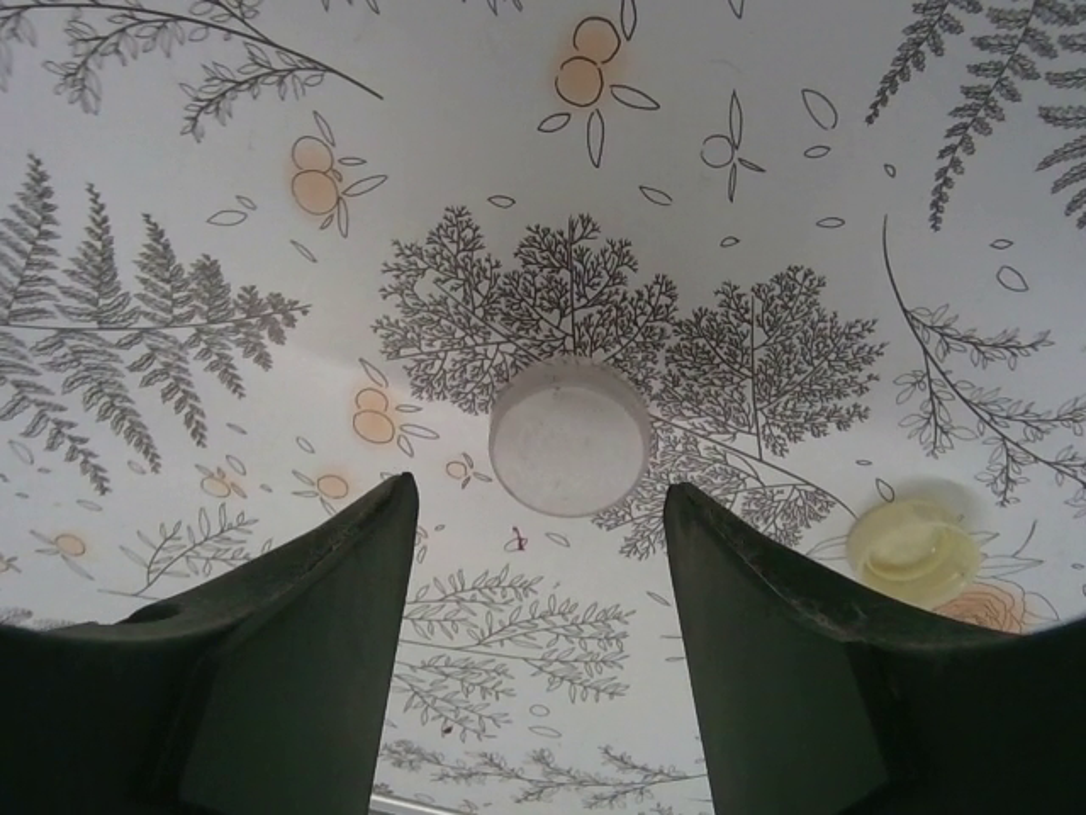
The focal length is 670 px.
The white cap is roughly 3.9 centimetres across.
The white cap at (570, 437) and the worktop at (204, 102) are 10.7 centimetres apart.
